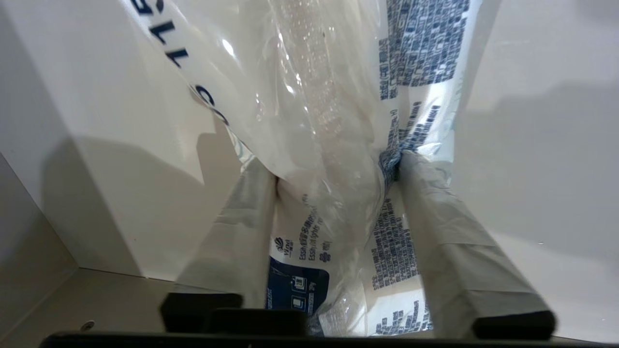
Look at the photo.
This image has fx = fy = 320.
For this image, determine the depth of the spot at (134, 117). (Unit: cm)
Looks like 14.5 cm.
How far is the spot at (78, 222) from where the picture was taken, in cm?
It's 19.9 cm away.
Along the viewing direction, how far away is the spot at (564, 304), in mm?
Looks like 154 mm.
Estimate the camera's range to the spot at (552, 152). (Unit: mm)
About 113 mm from the camera.
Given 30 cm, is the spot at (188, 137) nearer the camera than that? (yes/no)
Yes.
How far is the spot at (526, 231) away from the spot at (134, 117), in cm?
approx 18.3 cm
